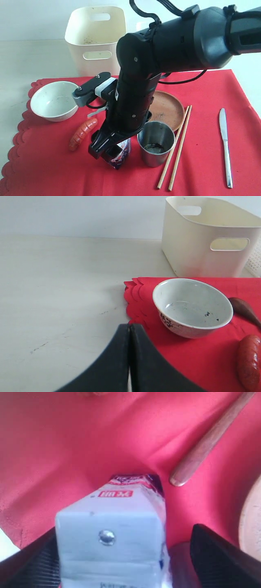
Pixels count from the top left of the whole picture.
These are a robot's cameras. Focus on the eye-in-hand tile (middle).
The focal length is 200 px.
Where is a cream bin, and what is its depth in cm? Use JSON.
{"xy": [208, 241], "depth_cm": 38.9}
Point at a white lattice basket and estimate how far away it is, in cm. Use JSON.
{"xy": [256, 262], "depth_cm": 52.0}
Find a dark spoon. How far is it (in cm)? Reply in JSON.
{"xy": [244, 310], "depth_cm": 37.1}
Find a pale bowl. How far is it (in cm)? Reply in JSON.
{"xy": [191, 306], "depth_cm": 37.2}
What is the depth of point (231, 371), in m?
0.284
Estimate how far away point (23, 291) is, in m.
0.421
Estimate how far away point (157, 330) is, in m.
0.335
